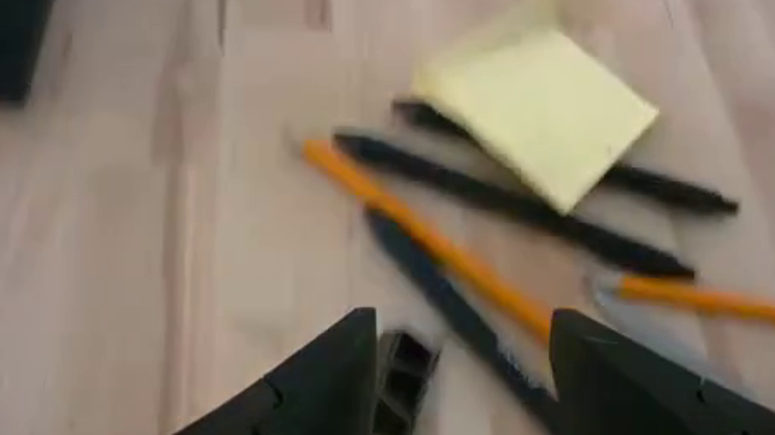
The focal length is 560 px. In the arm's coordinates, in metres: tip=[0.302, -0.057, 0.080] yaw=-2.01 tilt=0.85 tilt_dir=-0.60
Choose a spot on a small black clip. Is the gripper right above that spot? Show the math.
Small black clip: pixel (404, 384)
Spot straight below the gripper: (399, 413)
Error right in the image: about 0.002 m
Error up in the image: about 0.010 m
Image right, in the arm's axes = (cos(yaw), sin(yaw)) = (cos(-2.01), sin(-2.01)) = (-0.425, -0.905)
Image up, in the arm's axes = (-sin(yaw), cos(yaw)) = (0.905, -0.425)
Move = error right * image right + error up * image up = 0.002 * (-0.425, -0.905) + 0.010 * (0.905, -0.425) = (0.008, -0.006) m
New position = tip + move = (0.302, -0.057) + (0.008, -0.006) = (0.310, -0.063) m
Distance to move = sqrt(0.008^2 + (-0.006)^2) = 0.010 m
Lined up (within 0.02 m)? 0.010 < 0.02, so yes
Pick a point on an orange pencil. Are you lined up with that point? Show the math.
Orange pencil: pixel (428, 239)
Spot straight below the gripper: (399, 413)
Error right in the image: about 0.010 m
Error up in the image: about 0.063 m
Image right, in the arm's axes = (cos(yaw), sin(yaw)) = (cos(-2.01), sin(-2.01)) = (-0.425, -0.905)
Image up, in the arm's axes = (-sin(yaw), cos(yaw)) = (0.905, -0.425)
Move = error right * image right + error up * image up = 0.010 * (-0.425, -0.905) + 0.063 * (0.905, -0.425) = (0.053, -0.036) m
New position = tip + move = (0.302, -0.057) + (0.053, -0.036) = (0.355, -0.093) m
Distance to move = sqrt(0.053^2 + (-0.036)^2) = 0.064 m
Lined up (within 0.02 m)? 0.064 >= 0.02, so no
